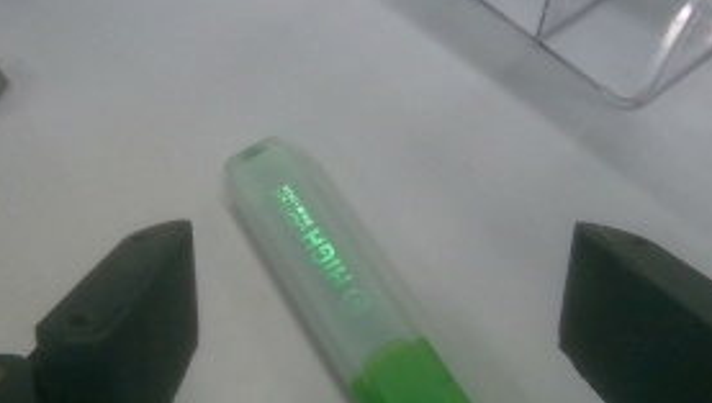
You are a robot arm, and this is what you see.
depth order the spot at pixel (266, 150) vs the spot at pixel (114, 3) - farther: the spot at pixel (114, 3)
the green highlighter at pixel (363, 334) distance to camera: 14.6 cm
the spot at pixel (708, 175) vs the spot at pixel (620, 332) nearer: the spot at pixel (620, 332)
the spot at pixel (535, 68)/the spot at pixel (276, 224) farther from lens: the spot at pixel (535, 68)
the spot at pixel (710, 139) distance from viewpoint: 18.6 cm
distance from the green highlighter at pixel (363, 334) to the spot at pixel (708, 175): 12.1 cm
